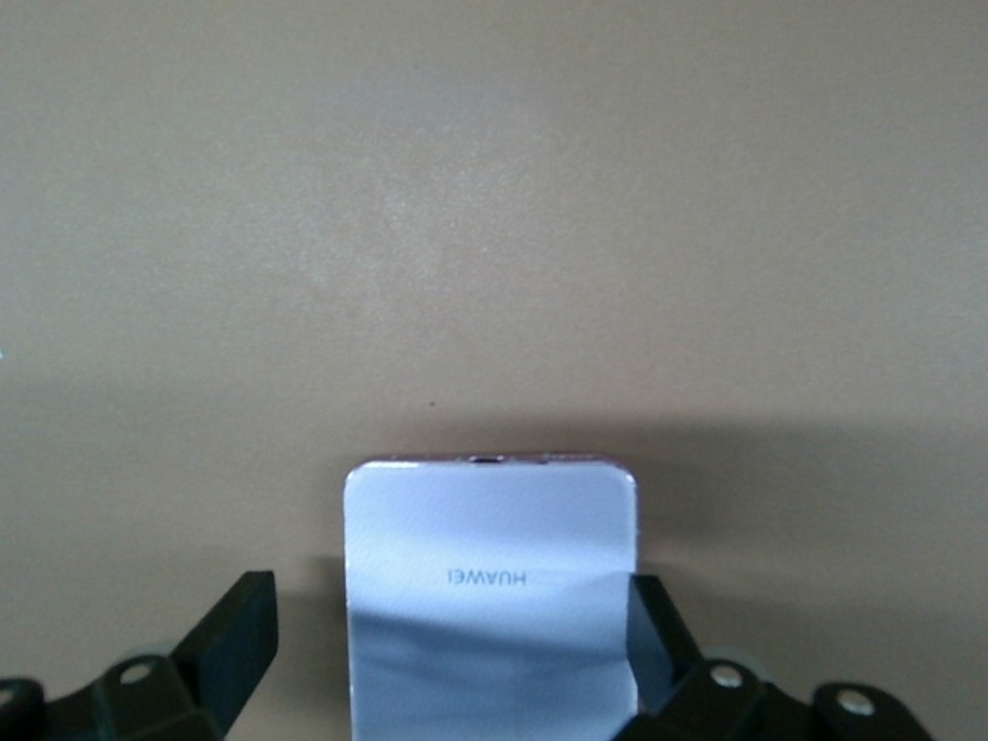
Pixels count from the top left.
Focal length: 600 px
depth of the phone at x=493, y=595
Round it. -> Roughly 6 in from the viewpoint.
